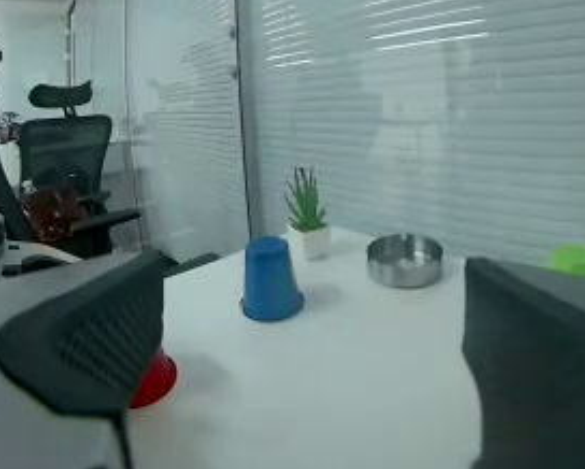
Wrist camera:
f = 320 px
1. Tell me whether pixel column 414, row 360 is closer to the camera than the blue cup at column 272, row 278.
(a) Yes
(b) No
(a)
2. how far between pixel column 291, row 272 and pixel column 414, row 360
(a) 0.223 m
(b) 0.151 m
(b)
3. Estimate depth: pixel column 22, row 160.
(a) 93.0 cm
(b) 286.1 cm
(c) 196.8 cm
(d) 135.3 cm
(d)
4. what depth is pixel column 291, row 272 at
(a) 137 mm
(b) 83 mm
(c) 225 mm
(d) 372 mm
(d)
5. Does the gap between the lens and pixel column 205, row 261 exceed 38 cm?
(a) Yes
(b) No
(a)
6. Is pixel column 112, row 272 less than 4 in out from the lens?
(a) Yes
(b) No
(a)
